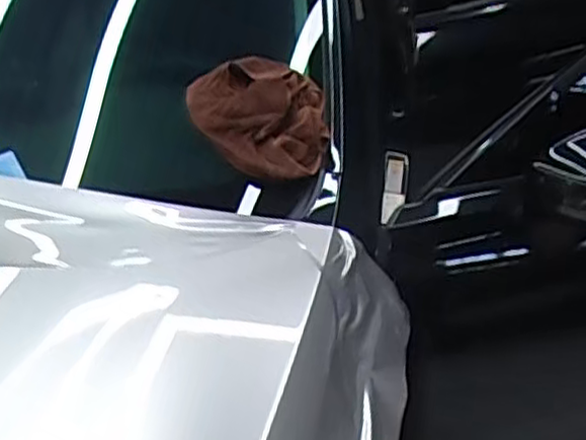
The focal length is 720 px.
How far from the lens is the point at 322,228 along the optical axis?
95.8cm

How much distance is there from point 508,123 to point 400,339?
482mm

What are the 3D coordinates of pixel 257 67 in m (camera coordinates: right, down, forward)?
(-0.058, -0.248, 1.164)

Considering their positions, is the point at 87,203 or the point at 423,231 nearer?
the point at 87,203

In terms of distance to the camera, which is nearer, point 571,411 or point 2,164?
point 2,164

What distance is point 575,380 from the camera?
1.38 metres

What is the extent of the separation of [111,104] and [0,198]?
3.335 ft

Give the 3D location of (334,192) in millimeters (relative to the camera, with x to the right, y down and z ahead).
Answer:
(65, -44, 1130)

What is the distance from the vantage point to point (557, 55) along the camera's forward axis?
2.44 m

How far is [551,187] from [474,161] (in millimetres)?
167

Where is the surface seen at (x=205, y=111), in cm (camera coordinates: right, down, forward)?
(-13.8, -17.3, 113.4)

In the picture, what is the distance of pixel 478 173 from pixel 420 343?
1.056ft

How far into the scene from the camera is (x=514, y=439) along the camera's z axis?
1407mm

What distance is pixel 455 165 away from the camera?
3.936 ft

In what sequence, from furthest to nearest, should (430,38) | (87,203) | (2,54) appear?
(430,38) → (2,54) → (87,203)

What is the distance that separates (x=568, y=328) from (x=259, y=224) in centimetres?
68.5

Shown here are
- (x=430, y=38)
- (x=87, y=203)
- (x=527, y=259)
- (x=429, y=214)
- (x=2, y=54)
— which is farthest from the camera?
(x=430, y=38)

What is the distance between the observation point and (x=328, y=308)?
87.8cm

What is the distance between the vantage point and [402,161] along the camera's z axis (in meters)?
2.21

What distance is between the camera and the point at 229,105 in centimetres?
111.5

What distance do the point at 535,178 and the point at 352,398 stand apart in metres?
0.53

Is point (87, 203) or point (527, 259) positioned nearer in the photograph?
point (87, 203)

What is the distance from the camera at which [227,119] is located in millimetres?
1105
